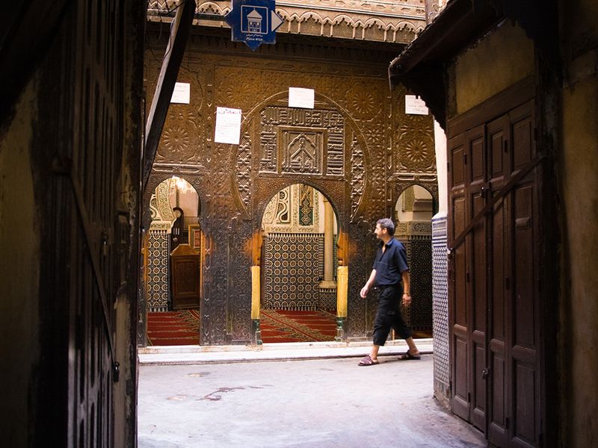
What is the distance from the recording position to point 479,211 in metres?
4.73

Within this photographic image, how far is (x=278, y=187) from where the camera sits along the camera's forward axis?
9.08m

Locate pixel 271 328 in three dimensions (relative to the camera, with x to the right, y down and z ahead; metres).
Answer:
(-0.47, 1.79, 10.77)

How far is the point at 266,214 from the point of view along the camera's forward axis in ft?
45.0

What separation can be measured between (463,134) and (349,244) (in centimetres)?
437

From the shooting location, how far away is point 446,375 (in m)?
5.53

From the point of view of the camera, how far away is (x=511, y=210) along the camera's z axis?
4211mm

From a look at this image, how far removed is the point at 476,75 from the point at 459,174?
80 centimetres

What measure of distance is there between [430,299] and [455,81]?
616 cm

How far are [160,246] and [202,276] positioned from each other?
4565mm

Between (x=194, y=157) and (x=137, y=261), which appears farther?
(x=194, y=157)

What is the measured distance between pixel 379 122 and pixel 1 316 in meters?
8.16

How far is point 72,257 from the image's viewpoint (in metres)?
1.79

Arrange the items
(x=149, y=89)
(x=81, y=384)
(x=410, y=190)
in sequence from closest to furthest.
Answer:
(x=81, y=384), (x=149, y=89), (x=410, y=190)

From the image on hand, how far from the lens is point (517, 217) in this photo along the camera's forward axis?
412 centimetres

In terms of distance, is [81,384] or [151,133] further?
[151,133]

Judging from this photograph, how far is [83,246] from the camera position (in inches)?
79.7

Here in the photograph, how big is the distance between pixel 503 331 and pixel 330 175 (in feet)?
17.2

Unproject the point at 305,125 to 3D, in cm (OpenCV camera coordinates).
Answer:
(9, -144, 921)

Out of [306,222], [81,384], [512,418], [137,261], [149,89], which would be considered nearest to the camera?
[81,384]

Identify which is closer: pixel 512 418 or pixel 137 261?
pixel 137 261

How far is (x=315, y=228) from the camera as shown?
45.6 feet

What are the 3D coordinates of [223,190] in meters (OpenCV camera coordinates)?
(-1.07, -0.47, 8.84)
